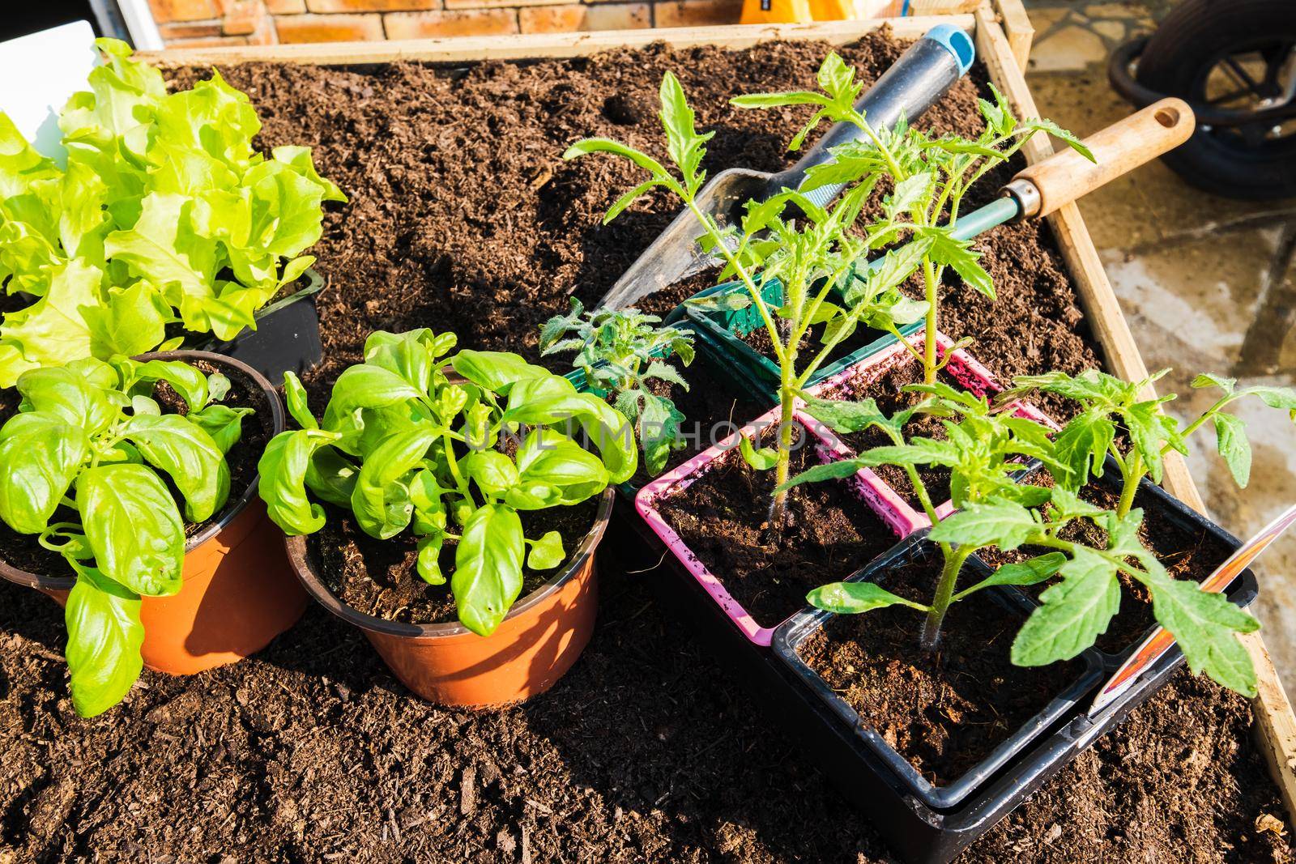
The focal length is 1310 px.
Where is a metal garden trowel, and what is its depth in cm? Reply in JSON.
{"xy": [760, 185], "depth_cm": 71.7}
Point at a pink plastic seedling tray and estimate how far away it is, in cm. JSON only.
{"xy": [708, 460], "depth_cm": 58.1}
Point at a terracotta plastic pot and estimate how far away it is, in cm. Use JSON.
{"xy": [496, 654], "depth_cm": 54.8}
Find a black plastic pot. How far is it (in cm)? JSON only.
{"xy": [878, 741], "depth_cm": 48.7}
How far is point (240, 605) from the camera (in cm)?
58.4
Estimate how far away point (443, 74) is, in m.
0.839
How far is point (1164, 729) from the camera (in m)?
0.568
